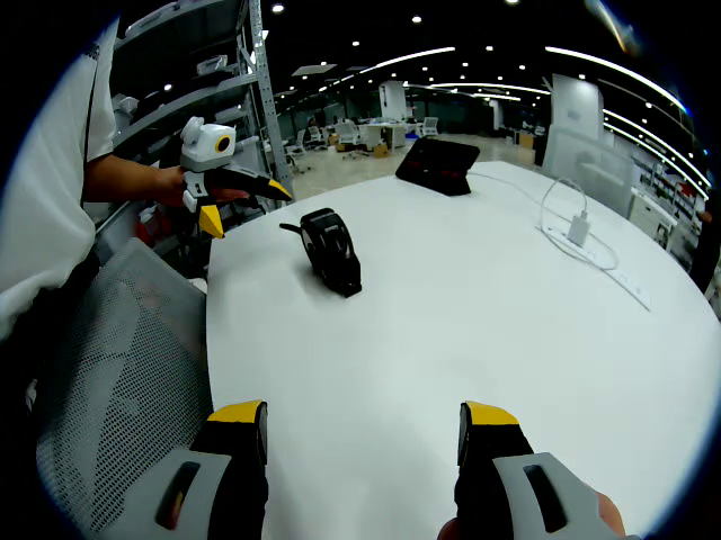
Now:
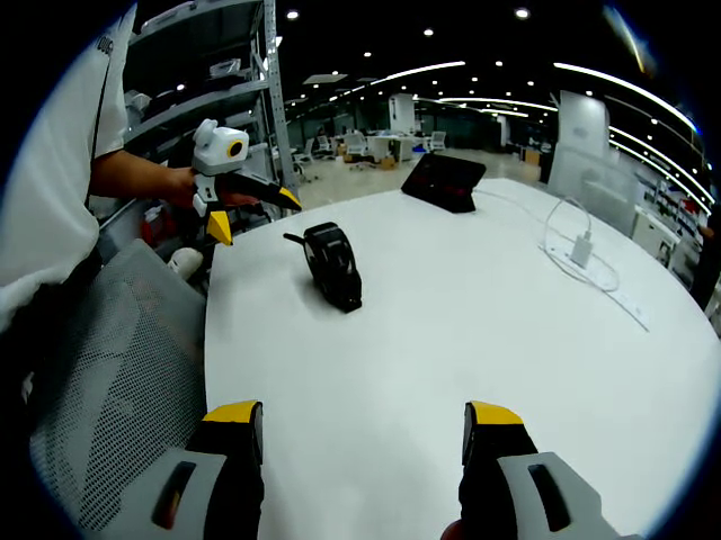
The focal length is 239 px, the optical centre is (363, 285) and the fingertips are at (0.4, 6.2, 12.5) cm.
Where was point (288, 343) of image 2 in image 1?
[289, 331]
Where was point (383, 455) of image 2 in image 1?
[388, 446]
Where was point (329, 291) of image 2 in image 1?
[328, 277]
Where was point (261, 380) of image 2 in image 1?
[264, 372]
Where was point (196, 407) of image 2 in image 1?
[201, 403]
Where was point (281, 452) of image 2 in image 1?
[288, 446]
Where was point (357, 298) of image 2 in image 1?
[356, 282]
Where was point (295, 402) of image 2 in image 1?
[299, 392]
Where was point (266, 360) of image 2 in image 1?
[268, 351]
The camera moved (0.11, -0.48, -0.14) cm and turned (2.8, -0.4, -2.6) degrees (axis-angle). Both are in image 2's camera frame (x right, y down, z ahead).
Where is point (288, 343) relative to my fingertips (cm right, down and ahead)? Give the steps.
Match in image 1: (289, 331)
Lens distortion: small
Corrected for the turn = (289, 331) rotated by (-2.8, 0.4, 2.6) degrees = (288, 340)
Shift in y = 340 - 343 = -3 px, too small to triangulate
Depth by eye ≈ 24.5 cm
Right of the camera ≈ -8.1 cm
Down from the camera ≈ 6.3 cm
From the fingertips = (right, down, depth) - fingertips = (-8.1, 6.3, 24.5) - (0.4, 6.2, 12.5) = (-8.5, 0.1, 12.0) cm
Between the fingers? no
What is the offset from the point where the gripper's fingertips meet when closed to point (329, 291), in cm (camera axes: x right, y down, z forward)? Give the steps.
Match in image 1: (328, 277)
Lens distortion: small
Corrected for the turn = (328, 277) rotated by (-2.8, 0.4, 2.6) degrees = (330, 287)
Shift in y = 287 - 291 = -4 px, too small to triangulate
Depth by eye ≈ 27.8 cm
Right of the camera = (x - centre x) · depth / focal length = (329 - 363) · 27.8 / 239 = -4.0 cm
Down from the camera = (y - centre y) · depth / focal length = (291 - 285) · 27.8 / 239 = 0.7 cm
From the fingertips = (right, down, depth) - fingertips = (-4.0, 0.7, 27.8) - (0.4, 6.2, 12.5) = (-4.4, -5.5, 15.3) cm
Between the fingers? no
